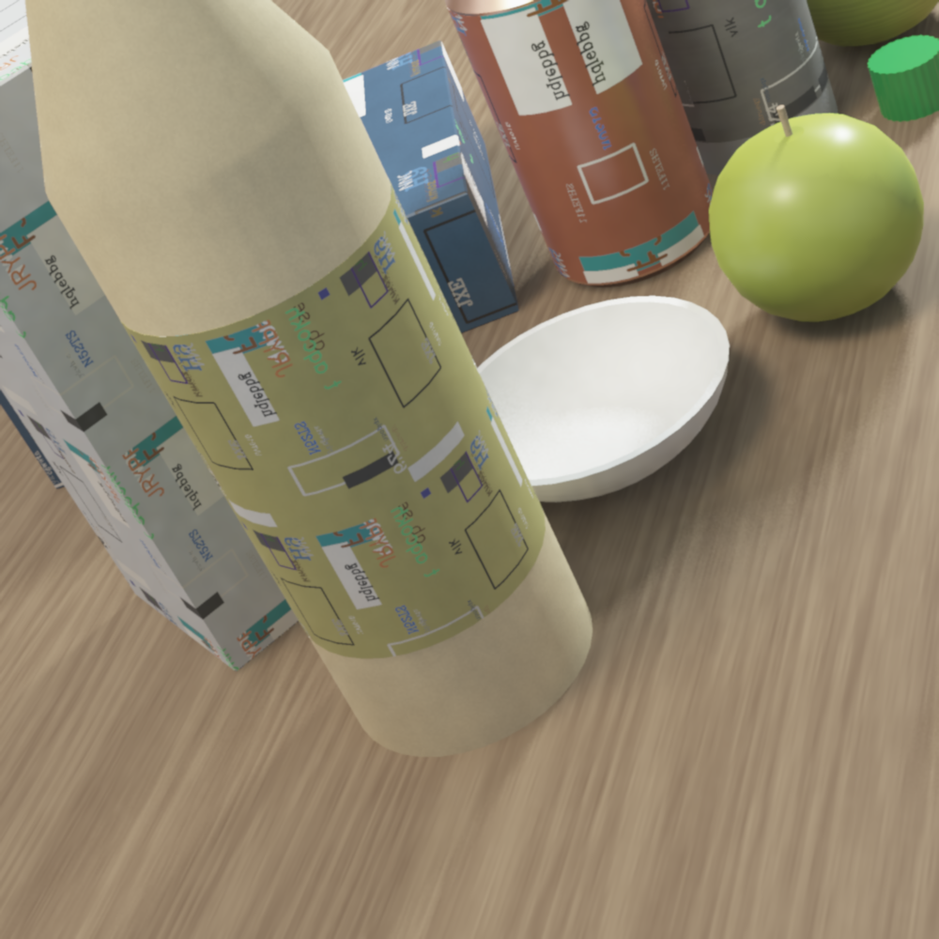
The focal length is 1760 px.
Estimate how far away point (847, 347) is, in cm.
57.6
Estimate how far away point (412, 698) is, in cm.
48.4
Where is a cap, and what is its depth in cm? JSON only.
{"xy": [906, 78], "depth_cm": 66.5}
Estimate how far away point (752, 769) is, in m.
0.449
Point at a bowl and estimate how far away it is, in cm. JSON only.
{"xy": [608, 392], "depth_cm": 60.2}
